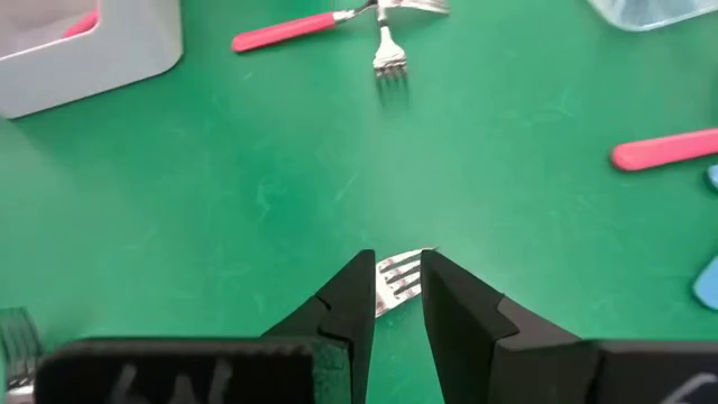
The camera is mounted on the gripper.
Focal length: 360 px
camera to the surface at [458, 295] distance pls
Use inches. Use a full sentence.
From the lens, the surface at [458, 295] is about 3.0 inches away.
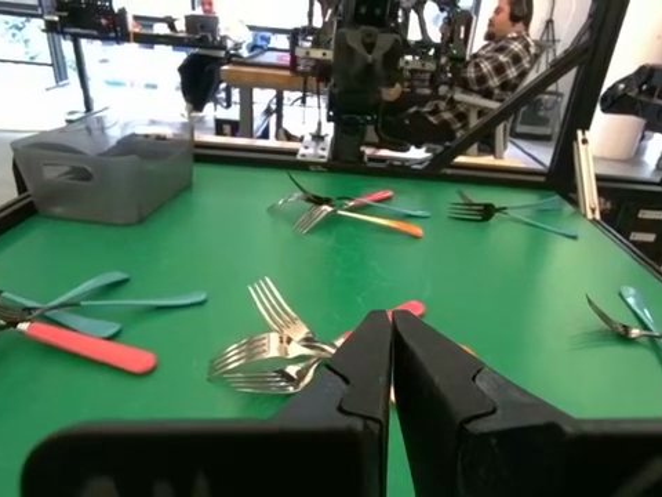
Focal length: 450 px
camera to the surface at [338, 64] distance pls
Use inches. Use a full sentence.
From the lens, the surface at [338, 64] is about 20.6 inches away.
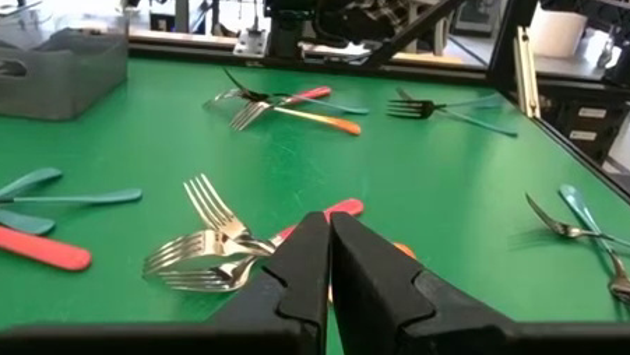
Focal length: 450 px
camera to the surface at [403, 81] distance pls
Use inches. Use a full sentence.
From the lens, the surface at [403, 81] is about 29.2 inches away.
